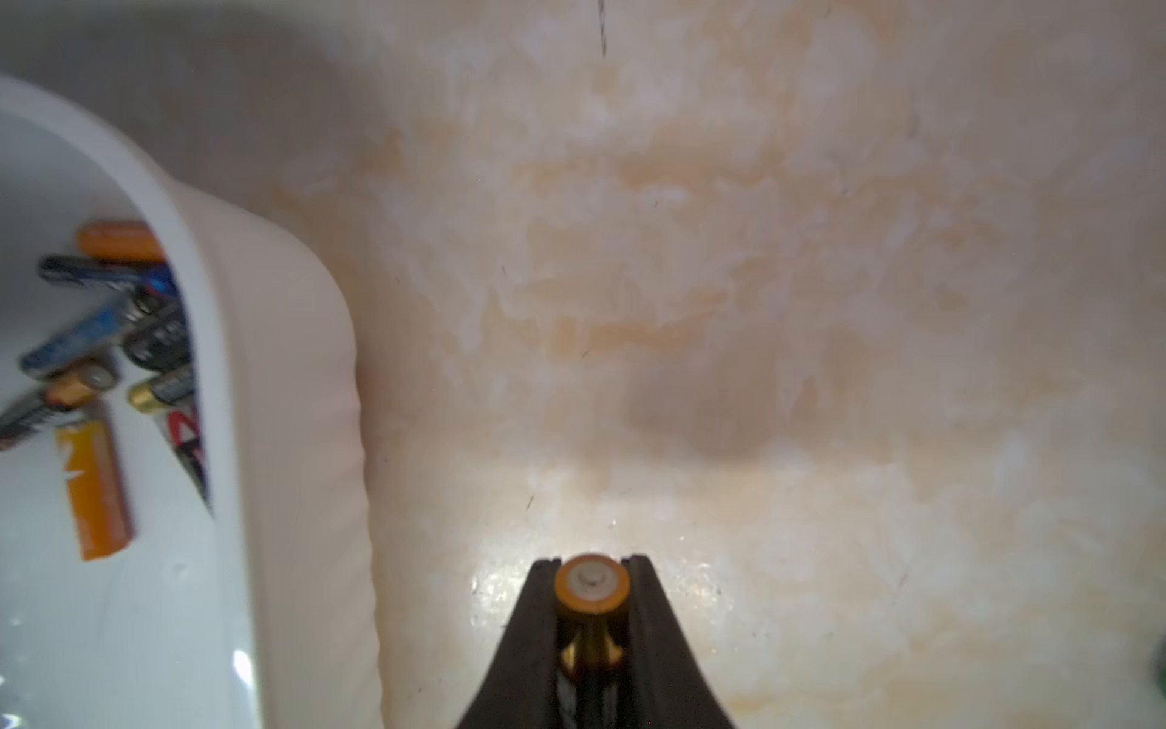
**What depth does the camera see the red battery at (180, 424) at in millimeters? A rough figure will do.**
140 mm

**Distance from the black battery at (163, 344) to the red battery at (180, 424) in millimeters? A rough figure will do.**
27 mm

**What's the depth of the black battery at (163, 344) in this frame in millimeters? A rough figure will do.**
132 mm

